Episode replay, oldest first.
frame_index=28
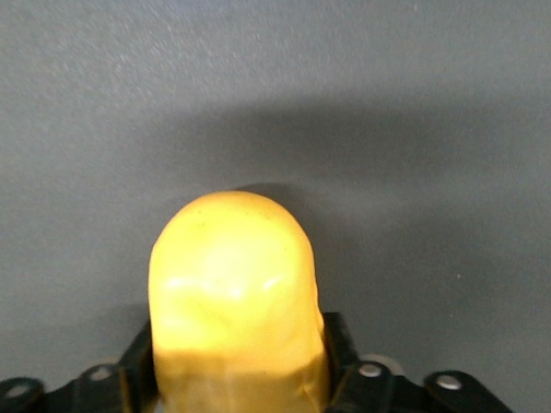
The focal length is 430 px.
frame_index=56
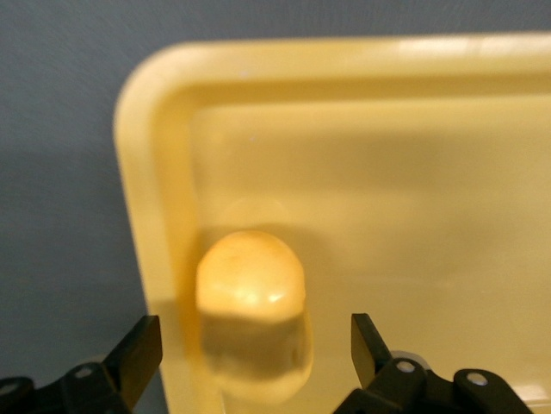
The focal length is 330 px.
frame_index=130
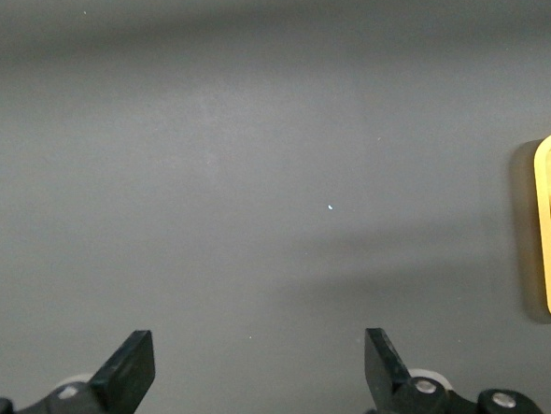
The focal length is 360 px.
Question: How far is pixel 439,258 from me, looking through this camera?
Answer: 50.7 cm.

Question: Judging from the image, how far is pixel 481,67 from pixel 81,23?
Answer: 54.6 cm.

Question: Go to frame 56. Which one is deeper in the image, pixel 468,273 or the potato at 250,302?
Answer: Pixel 468,273.

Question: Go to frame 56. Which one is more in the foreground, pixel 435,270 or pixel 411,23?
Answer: Pixel 411,23.

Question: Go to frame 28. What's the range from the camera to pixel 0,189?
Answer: 15.2 cm.

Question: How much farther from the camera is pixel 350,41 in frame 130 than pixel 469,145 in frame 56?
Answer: 31.1 cm.

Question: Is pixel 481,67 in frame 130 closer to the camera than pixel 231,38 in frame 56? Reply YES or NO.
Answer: NO.

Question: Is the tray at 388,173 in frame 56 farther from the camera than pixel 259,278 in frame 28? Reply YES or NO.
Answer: YES.

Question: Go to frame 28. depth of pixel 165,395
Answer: 12.9 cm.

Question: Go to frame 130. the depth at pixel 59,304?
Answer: 54.3 cm.

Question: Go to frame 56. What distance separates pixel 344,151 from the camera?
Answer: 17.1 cm.

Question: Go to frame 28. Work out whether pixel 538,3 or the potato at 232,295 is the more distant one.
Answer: Pixel 538,3.

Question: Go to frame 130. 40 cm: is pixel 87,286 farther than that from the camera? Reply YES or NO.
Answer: YES.

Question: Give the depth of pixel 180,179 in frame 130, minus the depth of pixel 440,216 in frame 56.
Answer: 32.9 cm.

